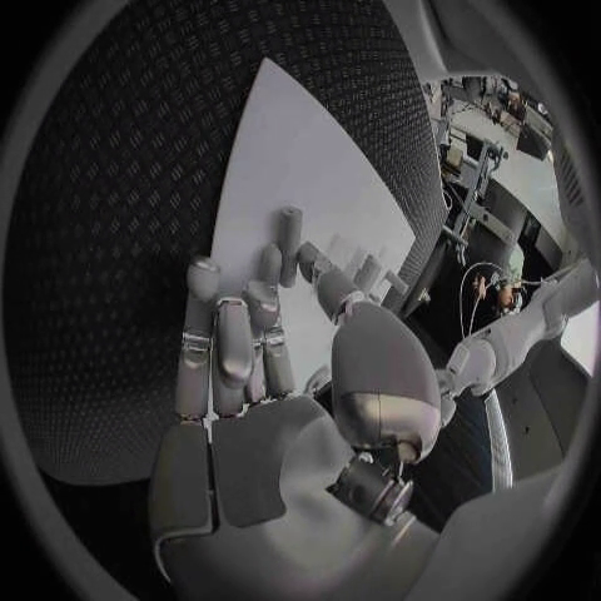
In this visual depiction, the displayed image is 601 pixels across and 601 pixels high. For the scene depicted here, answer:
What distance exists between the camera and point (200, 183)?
7.7cm

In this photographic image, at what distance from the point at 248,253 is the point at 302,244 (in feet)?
0.143

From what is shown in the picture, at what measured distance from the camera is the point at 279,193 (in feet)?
0.340

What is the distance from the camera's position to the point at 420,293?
1286mm

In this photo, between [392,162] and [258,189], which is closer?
[258,189]

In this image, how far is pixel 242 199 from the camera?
92mm

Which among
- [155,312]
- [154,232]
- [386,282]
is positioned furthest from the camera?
[386,282]

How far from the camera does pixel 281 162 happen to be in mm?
92

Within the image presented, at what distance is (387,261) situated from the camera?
0.847 feet

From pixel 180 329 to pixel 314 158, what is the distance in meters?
0.144

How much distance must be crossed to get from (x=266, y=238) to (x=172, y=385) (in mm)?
144

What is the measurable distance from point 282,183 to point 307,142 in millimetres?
29

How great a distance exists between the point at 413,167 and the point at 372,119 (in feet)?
0.427

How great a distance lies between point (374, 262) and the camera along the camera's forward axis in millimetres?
174

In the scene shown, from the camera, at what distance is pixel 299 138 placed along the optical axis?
8.9 centimetres

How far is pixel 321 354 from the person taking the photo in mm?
299

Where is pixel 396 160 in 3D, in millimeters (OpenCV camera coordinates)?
(120, -132, 154)

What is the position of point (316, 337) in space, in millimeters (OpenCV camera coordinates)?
(31, 46, 246)

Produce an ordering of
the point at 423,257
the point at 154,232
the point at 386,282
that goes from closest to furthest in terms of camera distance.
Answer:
the point at 154,232 < the point at 386,282 < the point at 423,257

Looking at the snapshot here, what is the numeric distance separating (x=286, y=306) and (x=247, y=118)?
131 millimetres

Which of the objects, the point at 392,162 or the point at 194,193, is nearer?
the point at 194,193

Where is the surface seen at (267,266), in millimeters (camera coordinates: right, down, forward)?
(-21, -20, 123)

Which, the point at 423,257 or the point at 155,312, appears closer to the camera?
the point at 155,312
